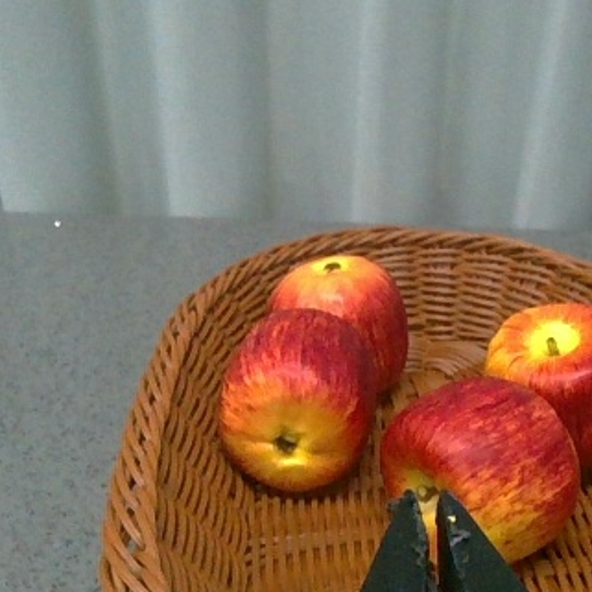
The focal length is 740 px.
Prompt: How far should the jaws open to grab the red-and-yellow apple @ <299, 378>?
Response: 6.1 cm.

